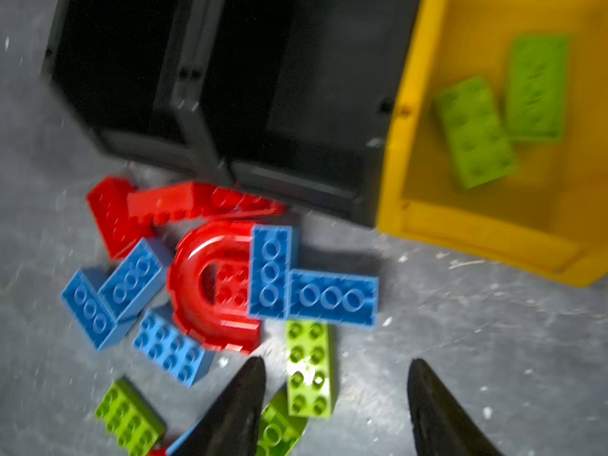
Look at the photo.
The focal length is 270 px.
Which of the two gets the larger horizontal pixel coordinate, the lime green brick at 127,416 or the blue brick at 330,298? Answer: the blue brick
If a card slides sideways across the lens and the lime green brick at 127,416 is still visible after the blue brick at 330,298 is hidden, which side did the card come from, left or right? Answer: right
